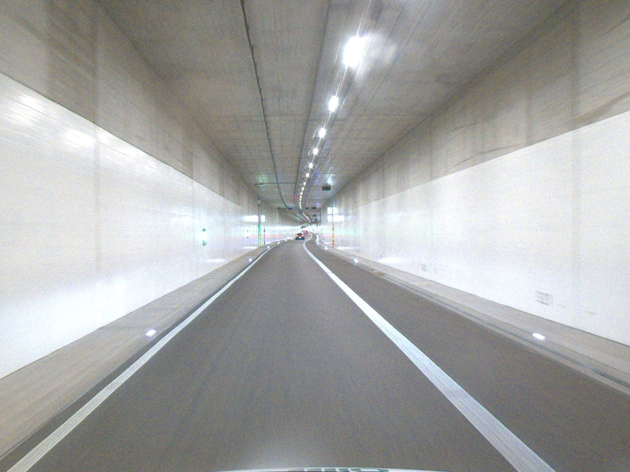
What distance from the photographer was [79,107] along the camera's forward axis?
351 inches

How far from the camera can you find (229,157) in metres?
30.8

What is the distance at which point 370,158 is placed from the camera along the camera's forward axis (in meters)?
32.3

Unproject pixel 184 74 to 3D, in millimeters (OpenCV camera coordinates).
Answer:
(-3002, -3539, 14523)

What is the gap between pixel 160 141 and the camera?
14.6 meters

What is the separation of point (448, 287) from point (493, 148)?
4420 millimetres

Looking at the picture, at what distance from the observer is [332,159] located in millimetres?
32352

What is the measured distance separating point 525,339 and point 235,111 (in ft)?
40.2

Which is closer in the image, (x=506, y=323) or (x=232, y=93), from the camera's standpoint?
(x=506, y=323)

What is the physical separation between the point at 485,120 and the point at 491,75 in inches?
39.0

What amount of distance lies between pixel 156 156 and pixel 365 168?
2344 centimetres

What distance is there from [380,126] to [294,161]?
36.9 ft

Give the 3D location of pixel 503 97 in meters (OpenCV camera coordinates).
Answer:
(3.96, -2.77, 13.39)

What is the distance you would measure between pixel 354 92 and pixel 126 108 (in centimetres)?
646

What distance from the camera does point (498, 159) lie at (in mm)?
13767

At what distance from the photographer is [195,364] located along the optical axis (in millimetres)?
7302

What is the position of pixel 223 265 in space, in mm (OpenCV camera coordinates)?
(-3972, 1226, 27488)

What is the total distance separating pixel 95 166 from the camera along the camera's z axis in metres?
9.61

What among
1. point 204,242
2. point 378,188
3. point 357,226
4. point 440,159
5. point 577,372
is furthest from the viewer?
point 357,226

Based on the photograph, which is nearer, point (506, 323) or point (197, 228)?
point (506, 323)

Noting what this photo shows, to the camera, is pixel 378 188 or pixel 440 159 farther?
pixel 378 188

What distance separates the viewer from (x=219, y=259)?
27.1 meters

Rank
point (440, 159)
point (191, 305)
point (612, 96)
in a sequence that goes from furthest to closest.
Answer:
point (440, 159) > point (191, 305) > point (612, 96)
